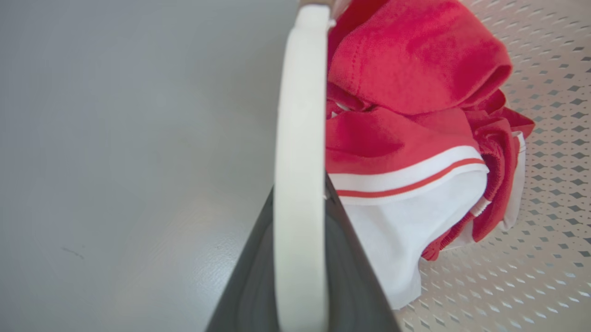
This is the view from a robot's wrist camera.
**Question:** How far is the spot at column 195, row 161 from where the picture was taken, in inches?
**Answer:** The camera is 8.4 in from the spot at column 195, row 161.

